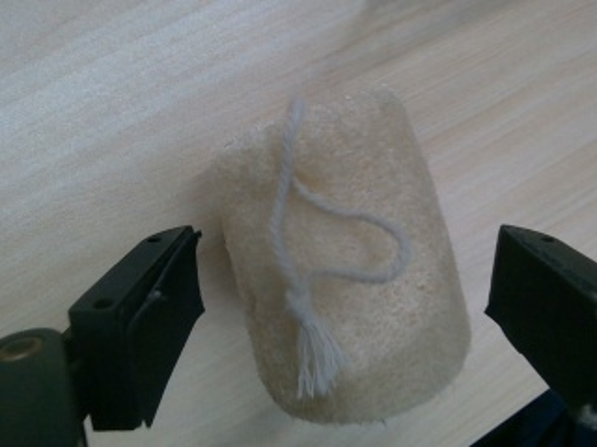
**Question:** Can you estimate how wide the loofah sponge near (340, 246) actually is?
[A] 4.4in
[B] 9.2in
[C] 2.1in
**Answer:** [C] 2.1in

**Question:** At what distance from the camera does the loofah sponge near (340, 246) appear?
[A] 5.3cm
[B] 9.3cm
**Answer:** [B] 9.3cm

